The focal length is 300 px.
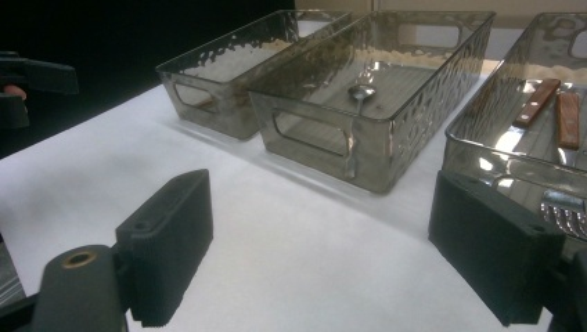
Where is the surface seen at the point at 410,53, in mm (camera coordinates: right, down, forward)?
(168, -162, 429)

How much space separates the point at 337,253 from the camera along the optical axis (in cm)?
22.4

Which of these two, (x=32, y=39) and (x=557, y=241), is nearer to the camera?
(x=557, y=241)

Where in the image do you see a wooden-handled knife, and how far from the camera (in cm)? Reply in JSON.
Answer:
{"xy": [536, 103], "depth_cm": 30.0}

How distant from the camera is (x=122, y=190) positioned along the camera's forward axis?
33.0 cm

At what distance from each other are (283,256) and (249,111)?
0.18 m

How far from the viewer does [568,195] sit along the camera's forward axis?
15.7cm

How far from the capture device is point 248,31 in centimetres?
49.6

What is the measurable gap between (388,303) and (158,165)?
0.29 m

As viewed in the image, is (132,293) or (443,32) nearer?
(132,293)

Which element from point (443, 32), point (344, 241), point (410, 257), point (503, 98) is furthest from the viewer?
point (443, 32)

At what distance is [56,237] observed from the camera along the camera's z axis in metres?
0.29

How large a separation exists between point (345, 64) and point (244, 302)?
33.0 cm

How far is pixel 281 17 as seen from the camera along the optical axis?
535 mm

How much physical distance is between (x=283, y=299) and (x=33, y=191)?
0.34m

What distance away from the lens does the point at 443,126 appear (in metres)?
0.32

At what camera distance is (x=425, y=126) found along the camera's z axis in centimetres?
27.4

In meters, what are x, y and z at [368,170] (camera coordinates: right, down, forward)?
(0.062, 0.004, 0.246)

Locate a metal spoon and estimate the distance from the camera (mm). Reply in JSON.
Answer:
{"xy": [362, 91], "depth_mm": 397}
